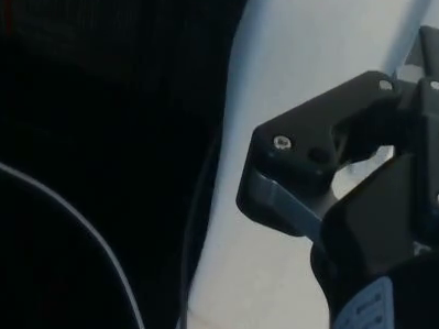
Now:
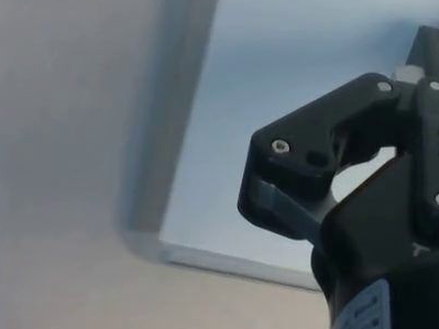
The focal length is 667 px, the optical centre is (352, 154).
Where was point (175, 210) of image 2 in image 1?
hidden
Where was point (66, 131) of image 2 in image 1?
[333, 50]
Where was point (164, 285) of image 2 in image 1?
hidden
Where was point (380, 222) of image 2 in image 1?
moved
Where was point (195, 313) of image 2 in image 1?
hidden
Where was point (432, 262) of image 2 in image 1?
on the gripper
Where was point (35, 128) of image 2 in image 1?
[309, 45]
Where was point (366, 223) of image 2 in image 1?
moved
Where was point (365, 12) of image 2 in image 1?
out of view
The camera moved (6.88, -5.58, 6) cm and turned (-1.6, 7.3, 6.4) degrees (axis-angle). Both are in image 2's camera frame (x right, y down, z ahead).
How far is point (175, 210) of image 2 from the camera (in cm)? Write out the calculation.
Same point in image 1: hidden, so can't triangulate
Depth ≈ 35.8 cm
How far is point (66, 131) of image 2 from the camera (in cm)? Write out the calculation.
Same point in image 1: (333, 50)
Lens distortion: small
Corrected for the turn = (333, 50) rotated by (1.6, -7.3, -6.4) degrees = (234, 37)
Parallax in x = 234 - 66 = 168 px
Pixels from centre = 234 - 352 = -118 px
Depth = (focal length × move right - pixels from centre × move ahead) / parallax = (667 × 6.88 - (-118) × 6) / 168 = (4588.96 - (-708)) / 168 = 5296.96 / 168 = 31.5 cm
